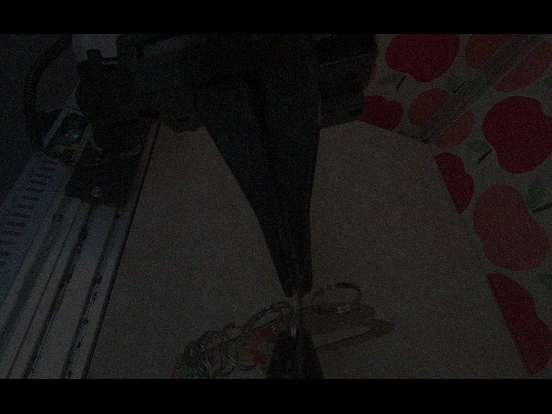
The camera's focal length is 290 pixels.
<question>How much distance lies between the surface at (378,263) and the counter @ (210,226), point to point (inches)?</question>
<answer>12.0 in</answer>
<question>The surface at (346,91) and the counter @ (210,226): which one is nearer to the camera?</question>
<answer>the surface at (346,91)</answer>
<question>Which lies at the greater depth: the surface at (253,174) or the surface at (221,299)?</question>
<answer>the surface at (221,299)</answer>
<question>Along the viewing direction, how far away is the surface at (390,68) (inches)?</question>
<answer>27.2 in</answer>
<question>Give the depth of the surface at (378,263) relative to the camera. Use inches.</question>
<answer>20.7 in</answer>
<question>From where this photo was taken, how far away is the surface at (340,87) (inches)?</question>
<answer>5.3 in</answer>
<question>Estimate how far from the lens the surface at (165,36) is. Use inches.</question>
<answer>4.3 in</answer>
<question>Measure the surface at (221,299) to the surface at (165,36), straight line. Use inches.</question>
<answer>13.3 in</answer>
